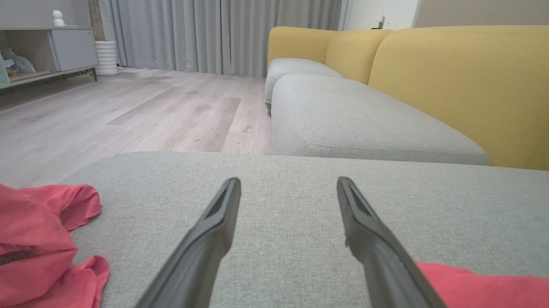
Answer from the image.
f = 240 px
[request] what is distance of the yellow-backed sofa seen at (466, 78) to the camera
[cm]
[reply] ~77.5 cm.
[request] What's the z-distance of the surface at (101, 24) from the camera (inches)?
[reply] ~106.8 in.
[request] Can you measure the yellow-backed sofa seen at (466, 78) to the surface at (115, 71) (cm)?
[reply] ~332.5 cm.
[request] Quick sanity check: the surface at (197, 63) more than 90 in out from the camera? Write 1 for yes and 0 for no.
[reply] 1
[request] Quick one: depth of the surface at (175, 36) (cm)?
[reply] ~338.0 cm.
